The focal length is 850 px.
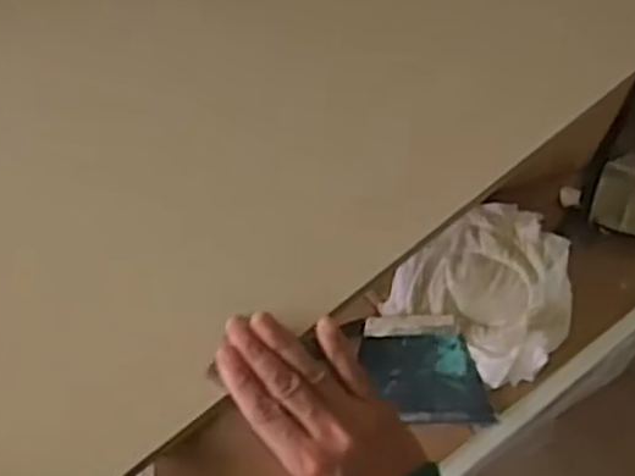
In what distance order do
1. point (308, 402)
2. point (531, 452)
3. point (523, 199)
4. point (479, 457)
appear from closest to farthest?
point (308, 402)
point (479, 457)
point (523, 199)
point (531, 452)

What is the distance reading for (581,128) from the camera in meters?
0.776

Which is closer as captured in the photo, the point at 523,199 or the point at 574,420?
the point at 523,199

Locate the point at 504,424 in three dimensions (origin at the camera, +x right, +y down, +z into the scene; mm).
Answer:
(165, 164, 744)

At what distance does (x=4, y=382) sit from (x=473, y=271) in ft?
1.543

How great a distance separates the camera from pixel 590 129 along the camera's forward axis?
77.8cm

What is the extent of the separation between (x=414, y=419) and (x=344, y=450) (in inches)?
9.50

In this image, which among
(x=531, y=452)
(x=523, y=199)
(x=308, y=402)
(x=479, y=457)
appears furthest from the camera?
(x=531, y=452)

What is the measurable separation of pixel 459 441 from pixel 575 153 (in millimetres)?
286

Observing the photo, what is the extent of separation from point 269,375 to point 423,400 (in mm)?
262

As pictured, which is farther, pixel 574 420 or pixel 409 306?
pixel 574 420

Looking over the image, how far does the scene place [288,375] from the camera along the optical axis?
0.535 meters

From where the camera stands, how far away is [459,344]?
2.505 ft

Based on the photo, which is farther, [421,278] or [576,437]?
[576,437]

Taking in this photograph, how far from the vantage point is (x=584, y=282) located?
2.560ft

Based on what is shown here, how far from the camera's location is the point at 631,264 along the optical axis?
31.02 inches

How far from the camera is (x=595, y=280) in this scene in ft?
2.562

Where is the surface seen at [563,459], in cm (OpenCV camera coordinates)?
(36.6, 32.9, 125.2)

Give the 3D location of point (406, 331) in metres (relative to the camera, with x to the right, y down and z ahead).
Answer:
(0.080, 0.085, 0.770)

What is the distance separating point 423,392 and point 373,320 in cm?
7.9

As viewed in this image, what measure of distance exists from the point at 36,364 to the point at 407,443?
462mm

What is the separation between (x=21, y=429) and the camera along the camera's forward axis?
849mm

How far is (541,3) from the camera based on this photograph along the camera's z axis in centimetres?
92.6
